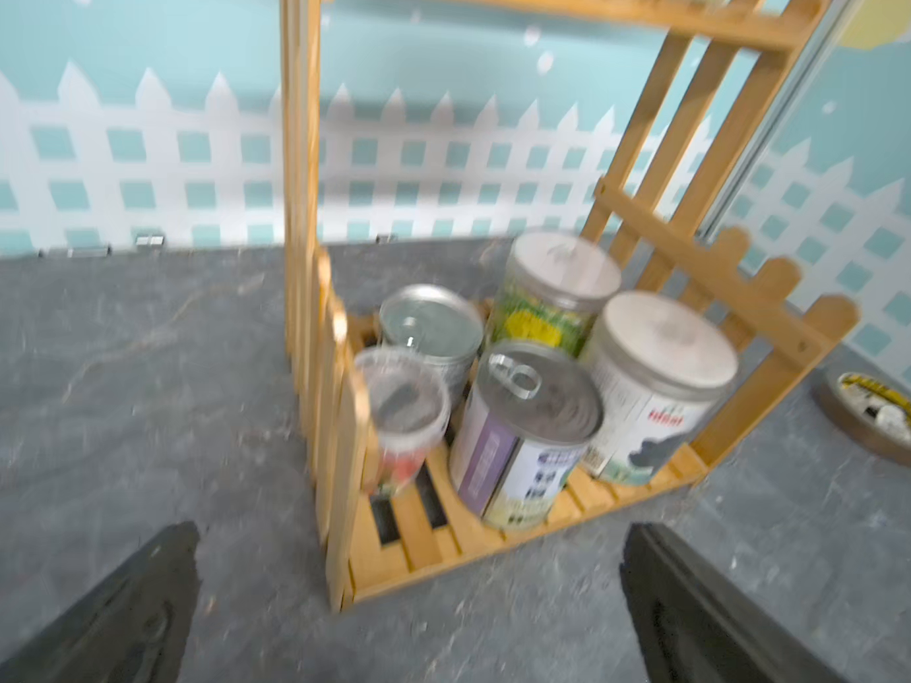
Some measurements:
**Please estimate how far the white-lidded jar at 660,360 lies ahead of the gripper tips along its pointing axis.
[A] 3 cm [B] 16 cm [C] 5 cm [D] 9 cm**
B

**Estimate the left/right move needed to align the gripper with the white-lidded jar at 660,360.
[A] right: 15 cm [B] left: 15 cm**
A

